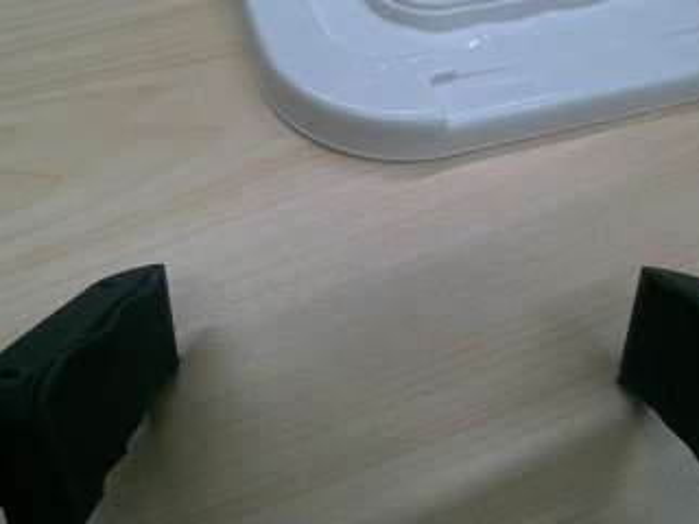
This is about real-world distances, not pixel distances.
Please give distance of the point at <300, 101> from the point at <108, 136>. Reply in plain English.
Measured in 3D, the distance from the point at <300, 101> to the point at <108, 136> is 5.4 centimeters.
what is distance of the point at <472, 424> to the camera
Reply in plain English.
The point at <472, 424> is at a depth of 9.3 centimeters.
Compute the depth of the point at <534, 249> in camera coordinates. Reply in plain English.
The depth of the point at <534, 249> is 10.9 centimeters.
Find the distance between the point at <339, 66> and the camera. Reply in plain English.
The photo places the point at <339, 66> at a depth of 11.9 centimeters.
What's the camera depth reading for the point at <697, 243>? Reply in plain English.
The point at <697, 243> lies at roughly 10.9 centimeters from the camera.
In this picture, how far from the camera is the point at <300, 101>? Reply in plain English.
The point at <300, 101> appears at a camera distance of 11.8 centimeters.
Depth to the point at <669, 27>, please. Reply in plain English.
In this image, the depth of the point at <669, 27> is roughly 12.8 centimeters.
